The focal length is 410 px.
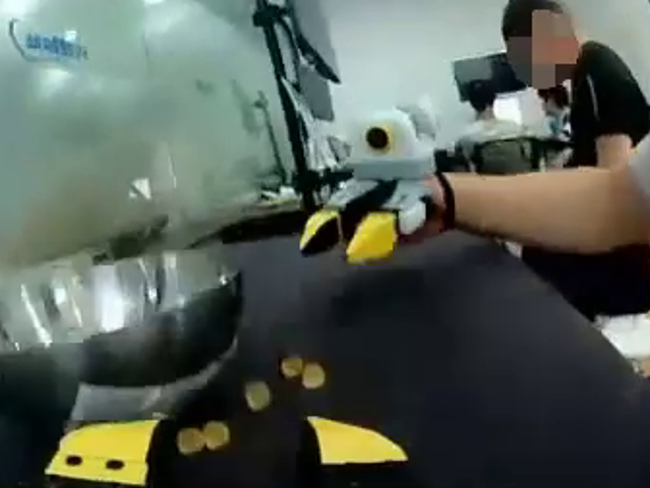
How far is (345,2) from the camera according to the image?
11.304 ft

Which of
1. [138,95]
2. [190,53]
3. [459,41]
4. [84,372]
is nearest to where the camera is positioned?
[84,372]

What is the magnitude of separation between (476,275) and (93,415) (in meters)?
0.379

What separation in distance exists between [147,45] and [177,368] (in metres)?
1.256

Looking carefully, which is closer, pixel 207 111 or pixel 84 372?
pixel 84 372

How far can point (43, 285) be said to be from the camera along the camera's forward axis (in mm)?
255

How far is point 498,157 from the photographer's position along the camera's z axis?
99.91 inches

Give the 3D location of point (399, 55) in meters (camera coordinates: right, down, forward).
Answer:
(0.774, -1.720, 3.500)

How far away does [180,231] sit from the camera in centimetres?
119.4

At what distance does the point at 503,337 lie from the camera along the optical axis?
0.278m

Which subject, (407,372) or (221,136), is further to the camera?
(221,136)

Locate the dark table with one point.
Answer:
[498,382]

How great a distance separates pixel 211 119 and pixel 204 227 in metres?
0.486

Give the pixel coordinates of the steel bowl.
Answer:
[103,320]

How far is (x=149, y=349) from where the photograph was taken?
0.539 ft

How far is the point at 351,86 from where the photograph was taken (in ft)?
11.929

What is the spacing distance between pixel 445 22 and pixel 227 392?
3996 mm

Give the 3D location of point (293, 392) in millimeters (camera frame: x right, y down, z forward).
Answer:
(-18, 97, 259)

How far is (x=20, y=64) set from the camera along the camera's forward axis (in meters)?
0.588
